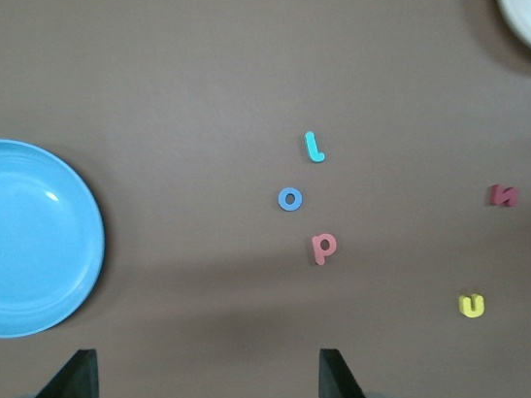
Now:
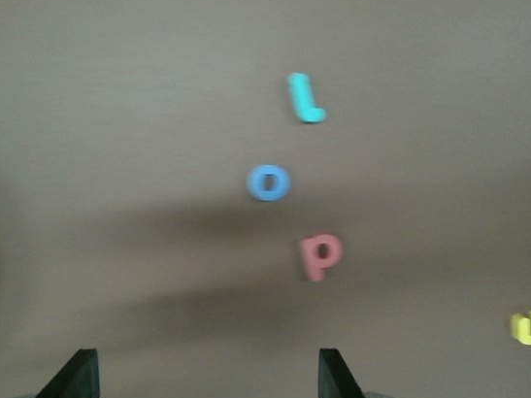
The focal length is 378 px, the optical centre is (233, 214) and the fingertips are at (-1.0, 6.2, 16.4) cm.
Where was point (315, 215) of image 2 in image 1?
[320, 220]
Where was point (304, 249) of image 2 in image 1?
[312, 242]
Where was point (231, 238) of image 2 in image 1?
[265, 234]
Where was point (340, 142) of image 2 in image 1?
[336, 174]
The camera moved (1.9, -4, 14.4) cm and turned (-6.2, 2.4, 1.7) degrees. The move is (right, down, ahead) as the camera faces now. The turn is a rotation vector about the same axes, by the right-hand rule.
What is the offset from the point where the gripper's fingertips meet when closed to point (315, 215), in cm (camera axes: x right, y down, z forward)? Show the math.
Match in image 1: (320, 220)
Lens distortion: small
Without the rotation = (320, 220) rotated by (6.2, -2.4, -1.7) degrees = (303, 177)
Disparity in y = 177 - 215 = -38 px
Pixels from centre = 177 - 214 = -37 px
Depth = (focal length · move down - pixels from centre · move ahead) / disparity = (378 · (-4) - (-37) · 14.4) / (-38) = (-1512 - (-532.8)) / (-38) = -979.2 / (-38) = 25.8 cm
Right of the camera = (x - centre x) · depth / focal length = (315 - 233) · 25.8 / 378 = 5.6 cm
Down from the camera = (y - centre y) · depth / focal length = (215 - 214) · 25.8 / 378 = 0.1 cm
Offset = (right, down, depth) - fingertips = (5.6, 0.1, 25.8) - (-1.0, 6.2, 16.4) = (6.6, -6.1, 9.4) cm
Between the fingers? no
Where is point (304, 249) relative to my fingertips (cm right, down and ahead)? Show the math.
Match in image 1: (312, 242)
Lens distortion: small
Without the rotation = (312, 242) rotated by (6.2, -2.4, -1.7) degrees = (296, 199)
Disparity in y = 199 - 249 = -50 px
Pixels from centre = 199 - 214 = -15 px
Depth = (focal length · move down - pixels from centre · move ahead) / disparity = (378 · (-4) - (-15) · 14.4) / (-50) = (-1512 - (-216)) / (-50) = -1296 / (-50) = 25.9 cm
Right of the camera = (x - centre x) · depth / focal length = (304 - 233) · 25.9 / 378 = 4.9 cm
Down from the camera = (y - centre y) · depth / focal length = (249 - 214) · 25.9 / 378 = 2.4 cm
Offset = (right, down, depth) - fingertips = (4.9, 2.4, 25.9) - (-1.0, 6.2, 16.4) = (5.9, -3.8, 9.5) cm
Between the fingers? no
